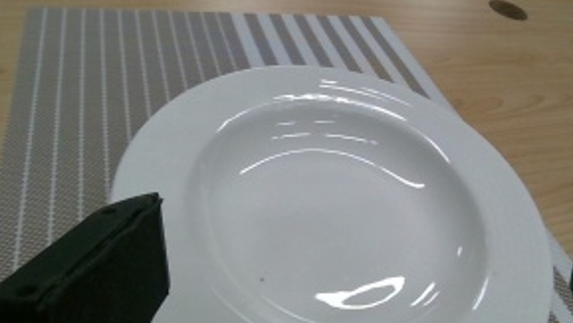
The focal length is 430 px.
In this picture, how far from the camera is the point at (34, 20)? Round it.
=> 34 cm
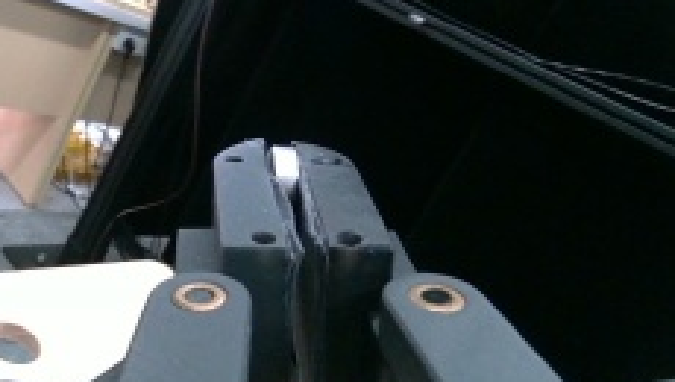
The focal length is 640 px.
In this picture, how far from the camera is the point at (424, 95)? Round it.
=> 135 cm
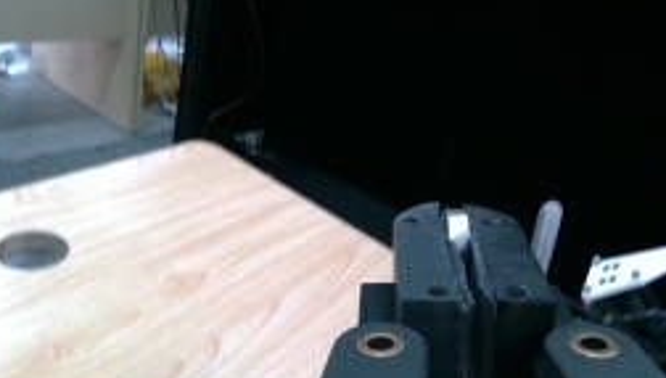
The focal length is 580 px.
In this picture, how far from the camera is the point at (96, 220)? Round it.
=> 52 cm
